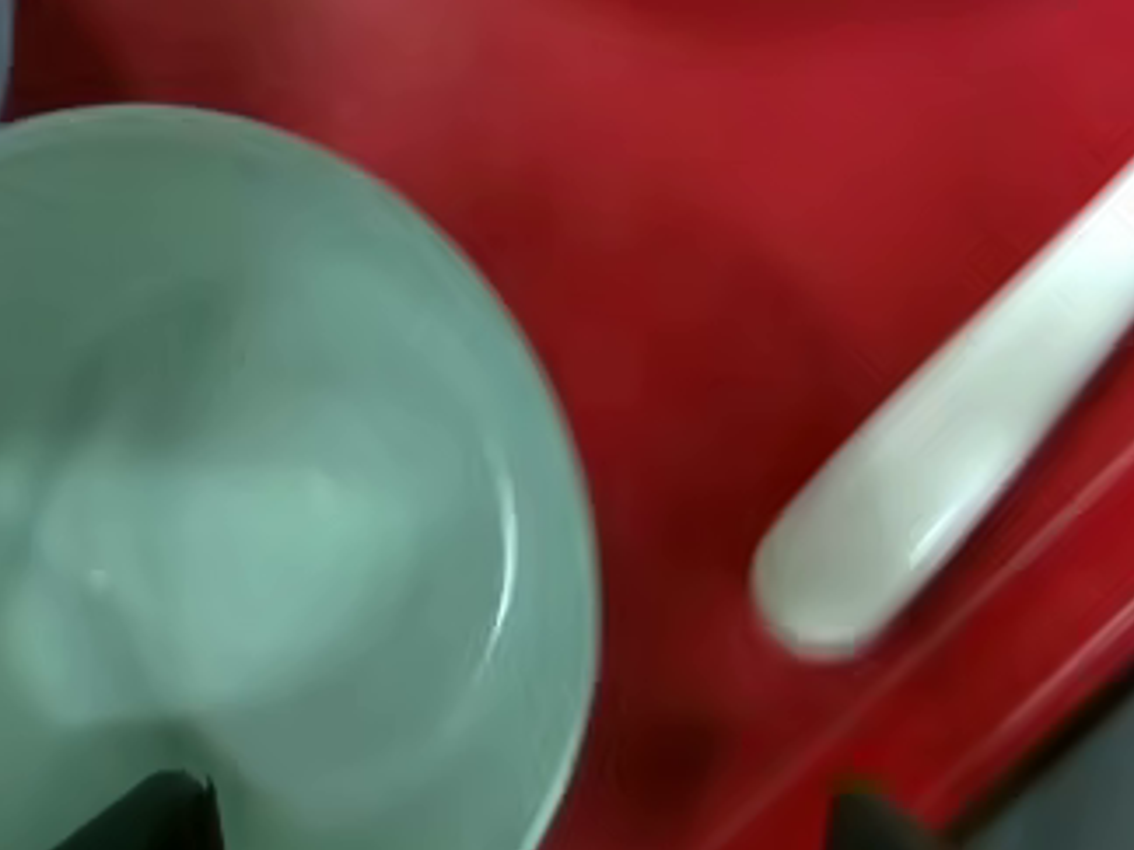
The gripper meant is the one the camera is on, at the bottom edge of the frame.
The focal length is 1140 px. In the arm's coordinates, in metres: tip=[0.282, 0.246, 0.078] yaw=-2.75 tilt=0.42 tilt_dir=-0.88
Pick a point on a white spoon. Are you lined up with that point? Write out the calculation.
White spoon: pixel (1079, 278)
Spot straight below the gripper: (543, 721)
Gap right in the picture ≈ 0.070 m
Gap up in the picture ≈ 0.052 m
Picture right, in the arm's axes = (cos(yaw), sin(yaw)) = (cos(-2.75), sin(-2.75)) = (-0.924, -0.382)
Picture up, in the arm's axes = (-sin(yaw), cos(yaw)) = (0.382, -0.924)
Move = gap right * picture right + gap up * picture up = 0.070 * (-0.924, -0.382) + 0.052 * (0.382, -0.924) = (-0.045, -0.075) m
Goal = tip + move = (0.282, 0.246) + (-0.045, -0.075) = (0.237, 0.171) m
Distance to move = sqrt((-0.045)^2 + (-0.075)^2) = 0.087 m
Lined up (within 0.02 m)? 0.087 >= 0.02, so no
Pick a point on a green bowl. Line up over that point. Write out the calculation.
Green bowl: pixel (155, 487)
Spot straight below the gripper: (543, 721)
Gap right in the picture ≈ -0.070 m
Gap up in the picture ≈ 0.019 m
Picture right, in the arm's axes = (cos(yaw), sin(yaw)) = (cos(-2.75), sin(-2.75)) = (-0.924, -0.382)
Picture up, in the arm's axes = (-sin(yaw), cos(yaw)) = (0.382, -0.924)
Move = gap right * picture right + gap up * picture up = -0.070 * (-0.924, -0.382) + 0.019 * (0.382, -0.924) = (0.072, 0.009) m
Goal = tip + move = (0.282, 0.246) + (0.072, 0.009) = (0.354, 0.255) m
Distance to move = sqrt(0.072^2 + 0.009^2) = 0.073 m
Lined up before moving (within 0.02 m)? 0.073 >= 0.02, so no
